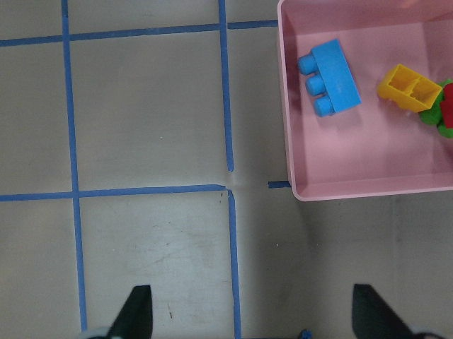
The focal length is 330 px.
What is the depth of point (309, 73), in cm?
46.4
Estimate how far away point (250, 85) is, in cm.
49.0
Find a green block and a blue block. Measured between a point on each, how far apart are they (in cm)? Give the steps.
Green block: pixel (432, 116), depth ~ 44.8 cm
Blue block: pixel (333, 81), depth ~ 44.7 cm
Difference across the image ~ 14.5 cm
Depth difference = 44.8 - 44.7 = 0.1 cm
Straight-line distance = sqrt(difference across the image**2 + depth difference**2) = sqrt(14.5**2 + 0.1**2) = 14.5 cm
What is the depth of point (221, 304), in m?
0.502
